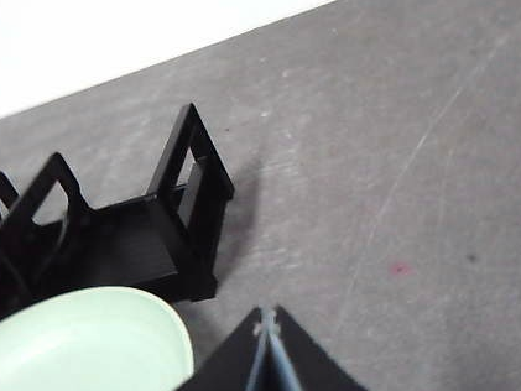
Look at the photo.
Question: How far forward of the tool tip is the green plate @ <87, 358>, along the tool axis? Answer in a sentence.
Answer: The remaining forward travel before the fingers are even with the green plate @ <87, 358> is 0.155 m.

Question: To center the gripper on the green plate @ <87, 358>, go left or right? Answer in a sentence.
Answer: With respect to the fingers, the green plate @ <87, 358> is located on the left.

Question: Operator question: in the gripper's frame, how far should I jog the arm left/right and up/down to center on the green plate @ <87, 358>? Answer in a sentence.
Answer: To center the green plate @ <87, 358> on the tool axis, the gripper moves 0.104 m to the left and 0.122 m down.

